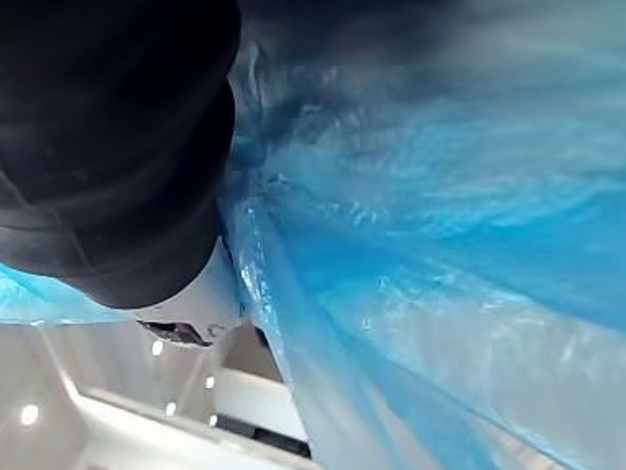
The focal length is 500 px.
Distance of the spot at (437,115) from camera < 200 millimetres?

Yes.

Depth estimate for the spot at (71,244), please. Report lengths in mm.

The camera is 59 millimetres from the spot at (71,244).

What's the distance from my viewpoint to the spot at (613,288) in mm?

85 millimetres or so.

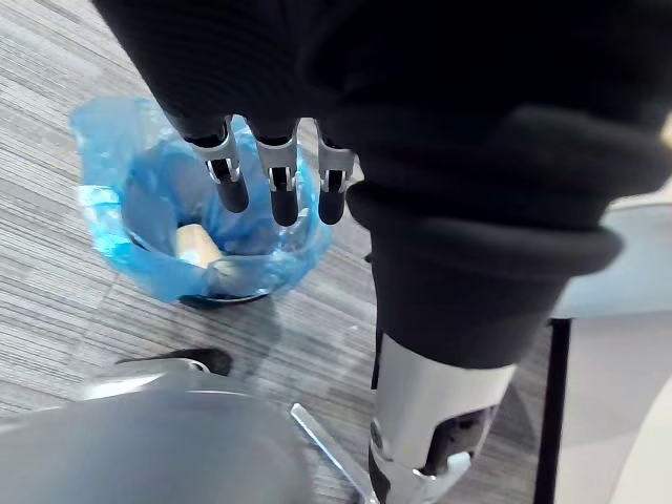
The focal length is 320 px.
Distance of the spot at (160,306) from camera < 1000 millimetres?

Yes.

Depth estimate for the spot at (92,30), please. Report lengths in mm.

The camera is 569 millimetres from the spot at (92,30).

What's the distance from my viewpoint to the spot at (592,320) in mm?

918 millimetres or so.

